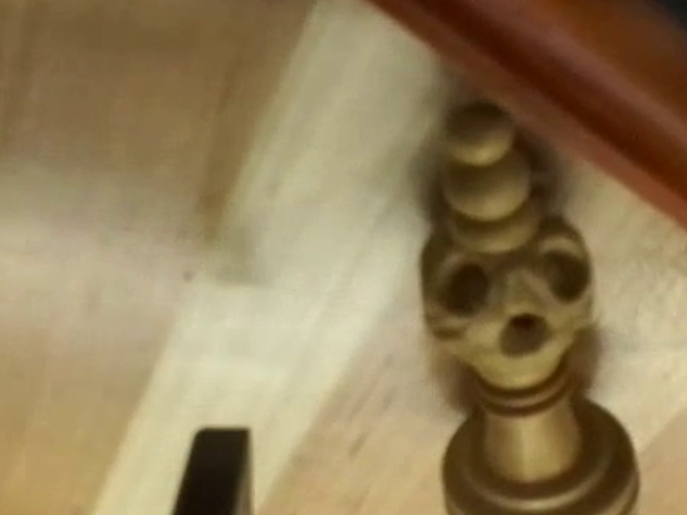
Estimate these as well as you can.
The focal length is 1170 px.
The camera depth at the spot at (x=324, y=152) is 143 mm.
Measured in 3D, the distance from the board @ (x=660, y=102) to the spot at (x=324, y=152) is 42 mm.
Depth-wise, of the spot at (x=660, y=69) and the spot at (x=553, y=375), the nearer is the spot at (x=660, y=69).
The distance between the lens and the board @ (x=660, y=102) is 119 mm.
From the camera's viewpoint, the farther of the spot at (x=82, y=506) and the spot at (x=369, y=107) is the spot at (x=82, y=506).
The spot at (x=574, y=298) sits 138 mm from the camera.
